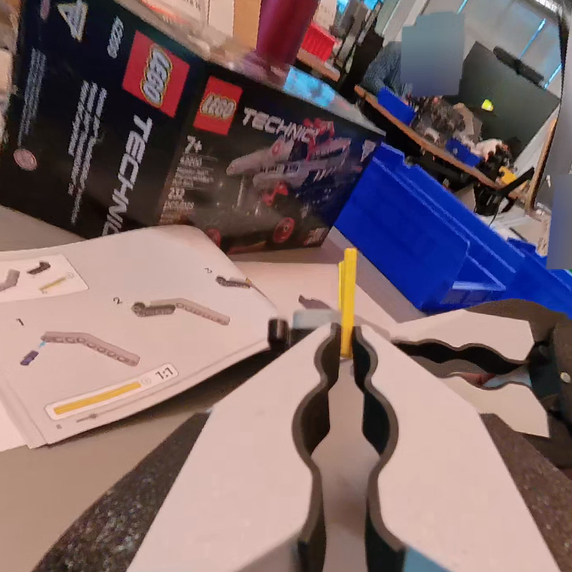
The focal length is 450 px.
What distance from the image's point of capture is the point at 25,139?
0.316 metres

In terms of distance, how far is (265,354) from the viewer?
0.327m

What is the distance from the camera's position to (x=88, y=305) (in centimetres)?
27.3

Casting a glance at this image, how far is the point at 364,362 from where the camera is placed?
11.9 cm

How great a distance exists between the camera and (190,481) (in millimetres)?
78

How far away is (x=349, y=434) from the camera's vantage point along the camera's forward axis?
0.965 feet

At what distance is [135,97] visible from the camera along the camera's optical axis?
303 mm

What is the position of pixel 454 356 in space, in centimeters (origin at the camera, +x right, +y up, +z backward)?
(8.2, -3.5, -20.5)

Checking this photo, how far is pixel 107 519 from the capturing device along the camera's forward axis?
0.235ft

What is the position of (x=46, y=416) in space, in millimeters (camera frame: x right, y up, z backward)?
(-106, -62, -211)

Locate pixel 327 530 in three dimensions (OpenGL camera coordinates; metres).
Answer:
(0.023, -0.133, -0.221)

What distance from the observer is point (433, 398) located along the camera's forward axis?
0.311ft
